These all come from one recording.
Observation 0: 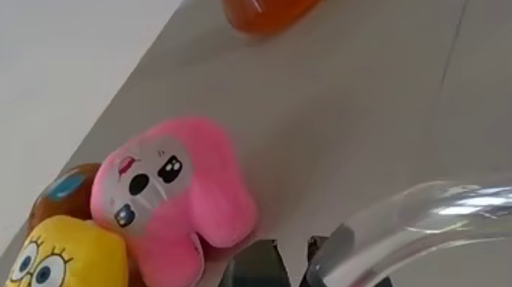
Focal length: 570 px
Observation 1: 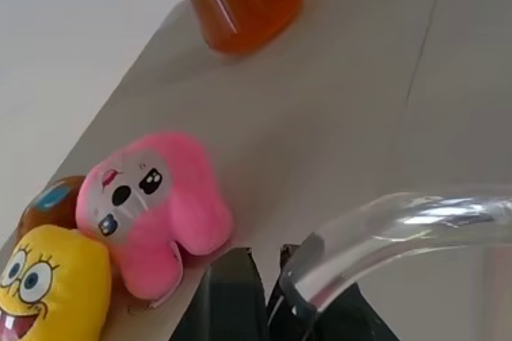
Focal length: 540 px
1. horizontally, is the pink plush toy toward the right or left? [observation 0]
Left.
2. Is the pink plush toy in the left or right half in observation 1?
Left.
